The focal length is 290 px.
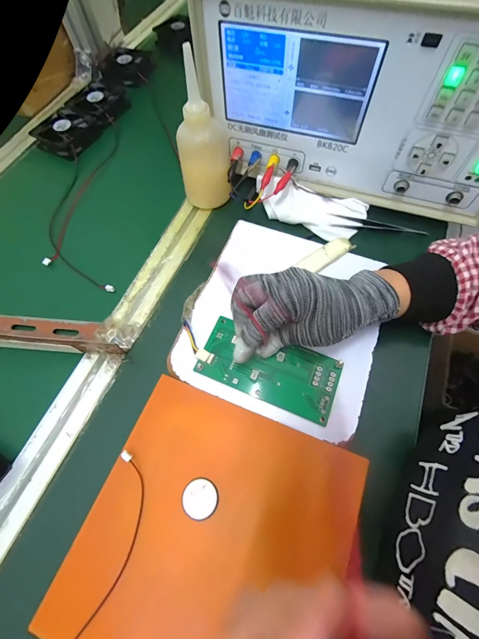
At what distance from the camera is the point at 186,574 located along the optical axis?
21.5 cm

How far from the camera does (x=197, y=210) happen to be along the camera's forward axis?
40.4 centimetres

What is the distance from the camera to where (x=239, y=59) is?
0.299 meters

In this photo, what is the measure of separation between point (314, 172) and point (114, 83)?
1.474ft

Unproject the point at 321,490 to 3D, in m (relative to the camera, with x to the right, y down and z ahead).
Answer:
(0.066, 0.137, 0.232)

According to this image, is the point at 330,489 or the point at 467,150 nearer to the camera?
the point at 330,489

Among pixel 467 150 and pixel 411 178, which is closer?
pixel 467 150

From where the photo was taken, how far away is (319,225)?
1.204ft

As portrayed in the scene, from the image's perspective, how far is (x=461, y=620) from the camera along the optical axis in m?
0.154

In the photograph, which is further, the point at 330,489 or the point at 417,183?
the point at 417,183

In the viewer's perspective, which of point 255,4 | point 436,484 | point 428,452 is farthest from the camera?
point 255,4

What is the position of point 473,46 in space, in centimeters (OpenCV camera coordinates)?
(18.7, -21.8, 23.2)

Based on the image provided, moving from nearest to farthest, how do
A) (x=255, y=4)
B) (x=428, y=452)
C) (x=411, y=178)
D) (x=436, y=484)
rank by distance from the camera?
(x=436, y=484)
(x=428, y=452)
(x=255, y=4)
(x=411, y=178)

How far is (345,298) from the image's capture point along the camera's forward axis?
249 millimetres

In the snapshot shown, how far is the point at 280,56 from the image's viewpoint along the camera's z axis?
0.936ft

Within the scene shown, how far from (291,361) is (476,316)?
0.178 m

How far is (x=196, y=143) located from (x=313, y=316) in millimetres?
244

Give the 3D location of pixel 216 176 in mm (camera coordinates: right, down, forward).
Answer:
(-29, -179, 364)

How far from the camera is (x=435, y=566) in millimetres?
175

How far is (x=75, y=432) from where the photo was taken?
0.940 feet

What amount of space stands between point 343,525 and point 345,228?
1.026 ft

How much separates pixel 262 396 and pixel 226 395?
34 millimetres

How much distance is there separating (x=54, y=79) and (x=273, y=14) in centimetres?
51.1
